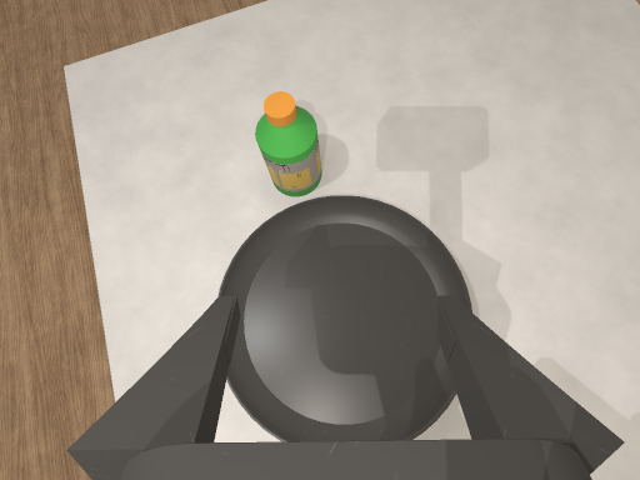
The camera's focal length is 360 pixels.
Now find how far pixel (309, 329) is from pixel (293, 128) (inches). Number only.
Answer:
8.3
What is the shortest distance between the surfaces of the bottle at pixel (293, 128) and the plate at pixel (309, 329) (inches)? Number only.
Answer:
0.9
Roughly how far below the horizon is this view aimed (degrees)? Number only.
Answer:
71
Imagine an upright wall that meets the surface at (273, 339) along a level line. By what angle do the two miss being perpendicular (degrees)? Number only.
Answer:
0
